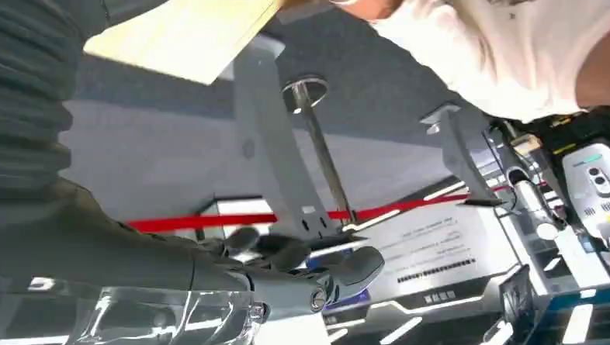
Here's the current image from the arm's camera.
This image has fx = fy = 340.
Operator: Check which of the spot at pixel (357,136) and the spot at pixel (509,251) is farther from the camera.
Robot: the spot at pixel (509,251)
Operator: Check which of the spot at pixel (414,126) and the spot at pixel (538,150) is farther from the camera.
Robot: the spot at pixel (414,126)
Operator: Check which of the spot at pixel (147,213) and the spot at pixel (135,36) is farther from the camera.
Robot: the spot at pixel (147,213)
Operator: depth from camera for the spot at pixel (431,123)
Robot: 3.41 m
